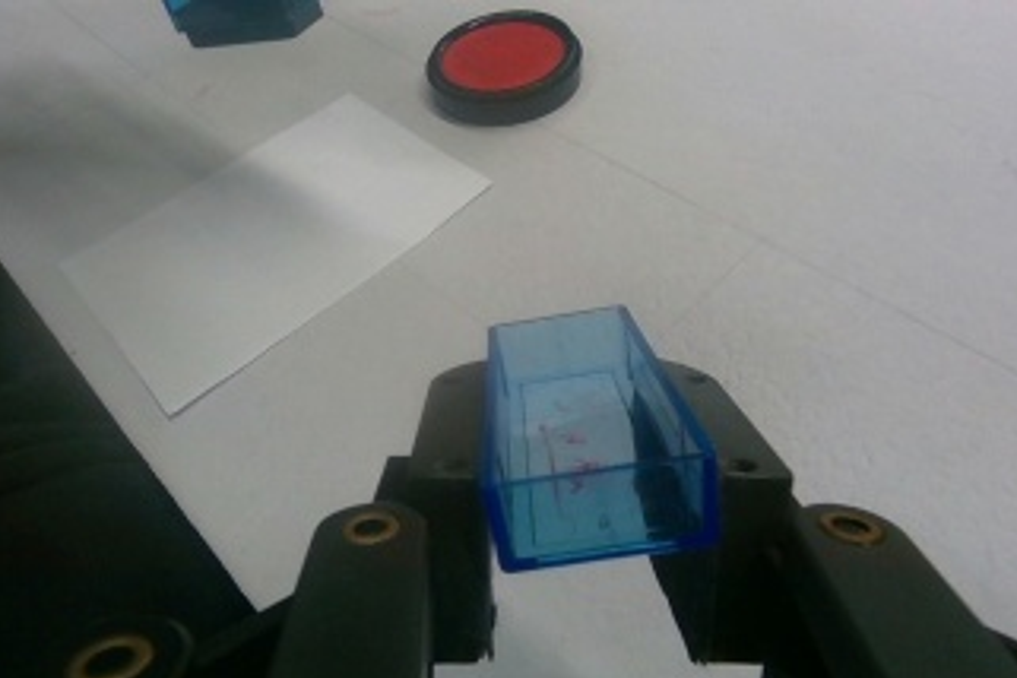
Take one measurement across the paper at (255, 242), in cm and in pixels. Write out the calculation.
True span ≈ 14.4 cm
Edge pixels: (117, 340), (410, 133)
Apparent span = sqrt((410 - 117)^2 + (340 - 133)^2) = 359 px
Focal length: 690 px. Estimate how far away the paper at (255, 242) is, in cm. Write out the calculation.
Depth = focal length * true span / apparent span = 690 * 14.4 / 359 = 27.7 cm
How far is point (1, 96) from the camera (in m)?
0.356
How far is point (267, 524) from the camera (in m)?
0.202
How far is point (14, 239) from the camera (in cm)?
29.0
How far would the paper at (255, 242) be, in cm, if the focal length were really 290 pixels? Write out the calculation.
Depth = focal length * true span / apparent span = 290 * 14.4 / 359 = 11.6 cm
